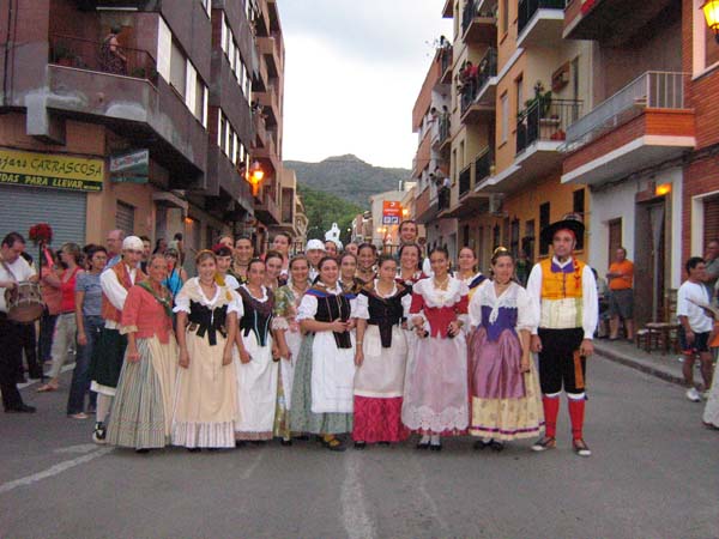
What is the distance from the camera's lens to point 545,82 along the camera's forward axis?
73.2 ft

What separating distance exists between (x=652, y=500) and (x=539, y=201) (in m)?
19.4

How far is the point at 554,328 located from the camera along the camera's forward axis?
22.8ft

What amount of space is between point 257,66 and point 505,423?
3051 centimetres

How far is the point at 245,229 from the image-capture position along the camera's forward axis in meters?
36.9

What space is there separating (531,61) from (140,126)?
12.1 metres

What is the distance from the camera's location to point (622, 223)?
1803cm

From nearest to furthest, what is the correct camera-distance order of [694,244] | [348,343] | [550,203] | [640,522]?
[640,522] < [348,343] < [694,244] < [550,203]

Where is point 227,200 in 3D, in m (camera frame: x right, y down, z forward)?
(-4.99, -2.60, 28.17)

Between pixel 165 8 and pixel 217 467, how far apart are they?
14084mm

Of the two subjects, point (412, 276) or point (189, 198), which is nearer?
point (412, 276)

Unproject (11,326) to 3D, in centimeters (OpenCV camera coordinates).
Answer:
(-386, 63, 828)

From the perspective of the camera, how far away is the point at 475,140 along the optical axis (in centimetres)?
3183

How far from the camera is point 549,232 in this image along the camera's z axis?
24.1ft

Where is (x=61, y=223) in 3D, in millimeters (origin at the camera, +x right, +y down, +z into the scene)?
(-6447, -999, 16172)

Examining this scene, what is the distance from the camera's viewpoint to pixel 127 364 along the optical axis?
261 inches

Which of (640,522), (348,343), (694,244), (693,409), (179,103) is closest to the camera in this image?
(640,522)

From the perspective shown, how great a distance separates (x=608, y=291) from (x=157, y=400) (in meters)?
12.1

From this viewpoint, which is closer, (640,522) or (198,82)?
(640,522)

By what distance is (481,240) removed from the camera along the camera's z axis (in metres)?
33.3

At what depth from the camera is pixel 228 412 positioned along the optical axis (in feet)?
21.9

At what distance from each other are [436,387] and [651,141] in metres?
9.76
